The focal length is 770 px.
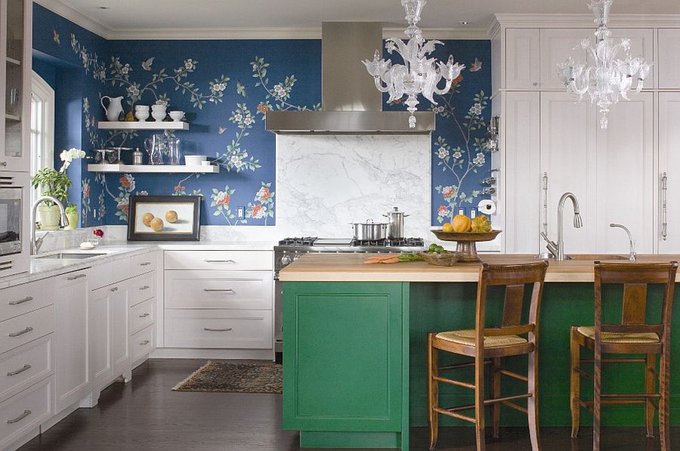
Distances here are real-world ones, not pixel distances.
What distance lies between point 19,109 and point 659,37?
4.51m

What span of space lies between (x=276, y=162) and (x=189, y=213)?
2.73ft

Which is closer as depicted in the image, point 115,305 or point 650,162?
point 115,305

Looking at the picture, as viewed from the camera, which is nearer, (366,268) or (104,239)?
(366,268)

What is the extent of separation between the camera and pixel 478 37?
626cm

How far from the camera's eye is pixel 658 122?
5793mm

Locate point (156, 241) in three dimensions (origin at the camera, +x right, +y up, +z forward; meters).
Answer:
(-1.50, -0.13, 6.33)

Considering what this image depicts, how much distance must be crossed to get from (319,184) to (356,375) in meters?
2.88

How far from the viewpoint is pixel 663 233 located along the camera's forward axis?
19.0ft

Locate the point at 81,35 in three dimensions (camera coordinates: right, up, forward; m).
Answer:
(-1.95, 1.44, 5.84)

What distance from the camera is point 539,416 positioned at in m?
4.04

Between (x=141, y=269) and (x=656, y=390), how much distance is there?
11.1ft

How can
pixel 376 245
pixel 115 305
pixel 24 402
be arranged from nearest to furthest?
pixel 24 402, pixel 115 305, pixel 376 245

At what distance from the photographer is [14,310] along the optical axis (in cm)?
349

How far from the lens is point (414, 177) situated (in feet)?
20.7

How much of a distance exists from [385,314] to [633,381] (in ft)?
4.66

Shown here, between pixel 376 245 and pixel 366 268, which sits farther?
pixel 376 245

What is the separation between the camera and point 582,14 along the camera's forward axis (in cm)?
572

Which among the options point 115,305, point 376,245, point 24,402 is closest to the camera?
point 24,402

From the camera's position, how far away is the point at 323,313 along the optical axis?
3654 millimetres

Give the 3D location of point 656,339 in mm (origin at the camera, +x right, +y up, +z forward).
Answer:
(1465, -529, 3586)

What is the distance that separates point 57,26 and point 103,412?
8.99ft

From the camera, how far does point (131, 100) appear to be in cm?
639
